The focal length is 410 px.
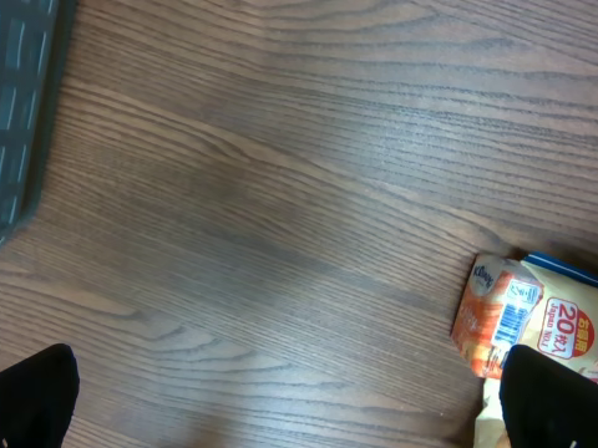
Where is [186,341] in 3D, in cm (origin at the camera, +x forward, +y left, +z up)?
(33.2, 9.4, -9.8)

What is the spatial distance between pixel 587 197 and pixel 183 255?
0.305 meters

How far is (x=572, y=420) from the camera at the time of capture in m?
0.067

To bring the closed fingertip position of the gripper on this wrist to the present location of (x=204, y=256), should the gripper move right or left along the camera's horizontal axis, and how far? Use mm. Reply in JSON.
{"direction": "left", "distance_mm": 70}

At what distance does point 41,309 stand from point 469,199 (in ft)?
1.168

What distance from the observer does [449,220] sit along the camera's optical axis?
1.007ft

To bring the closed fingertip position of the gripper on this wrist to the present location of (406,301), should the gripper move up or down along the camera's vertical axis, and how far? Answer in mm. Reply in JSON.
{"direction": "down", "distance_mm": 27}

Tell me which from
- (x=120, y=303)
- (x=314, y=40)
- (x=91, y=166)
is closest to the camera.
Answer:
(x=314, y=40)

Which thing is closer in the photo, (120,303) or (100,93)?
(100,93)

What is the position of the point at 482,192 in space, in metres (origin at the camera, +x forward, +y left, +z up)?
(0.302, -0.135, 0.023)

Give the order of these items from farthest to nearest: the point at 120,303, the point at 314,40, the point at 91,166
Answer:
the point at 120,303 → the point at 91,166 → the point at 314,40

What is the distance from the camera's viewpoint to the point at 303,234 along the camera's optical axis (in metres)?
0.312

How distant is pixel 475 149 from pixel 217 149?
0.188 metres

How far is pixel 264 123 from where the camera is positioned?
0.974 ft

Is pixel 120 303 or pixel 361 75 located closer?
pixel 361 75

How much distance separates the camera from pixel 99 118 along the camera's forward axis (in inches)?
11.78

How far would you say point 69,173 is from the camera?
0.308 m

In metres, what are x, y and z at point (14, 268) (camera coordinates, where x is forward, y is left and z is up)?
(0.325, 0.237, -0.037)

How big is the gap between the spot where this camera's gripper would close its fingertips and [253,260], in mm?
224

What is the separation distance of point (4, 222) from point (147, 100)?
130 millimetres

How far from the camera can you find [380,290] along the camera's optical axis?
12.55 inches

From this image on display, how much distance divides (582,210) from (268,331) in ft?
0.831

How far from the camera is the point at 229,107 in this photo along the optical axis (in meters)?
0.295

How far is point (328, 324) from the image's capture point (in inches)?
12.80

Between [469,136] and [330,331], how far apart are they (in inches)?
7.13

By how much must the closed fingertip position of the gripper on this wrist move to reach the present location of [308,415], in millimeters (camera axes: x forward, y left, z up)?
(247, -13, -128)

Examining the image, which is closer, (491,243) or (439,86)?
(439,86)
